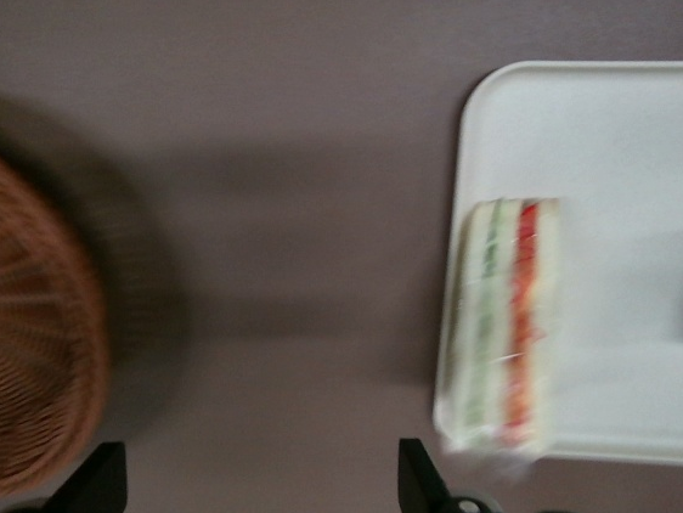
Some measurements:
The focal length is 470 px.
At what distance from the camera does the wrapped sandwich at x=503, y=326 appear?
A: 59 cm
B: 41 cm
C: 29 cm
C
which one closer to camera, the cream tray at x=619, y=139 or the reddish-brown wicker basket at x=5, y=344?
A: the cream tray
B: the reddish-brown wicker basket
A
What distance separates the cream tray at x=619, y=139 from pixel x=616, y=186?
3 cm
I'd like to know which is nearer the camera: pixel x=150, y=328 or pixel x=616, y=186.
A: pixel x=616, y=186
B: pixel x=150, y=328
A
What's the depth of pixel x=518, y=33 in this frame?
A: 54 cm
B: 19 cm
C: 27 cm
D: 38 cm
C
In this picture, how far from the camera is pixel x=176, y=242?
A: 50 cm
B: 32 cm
B
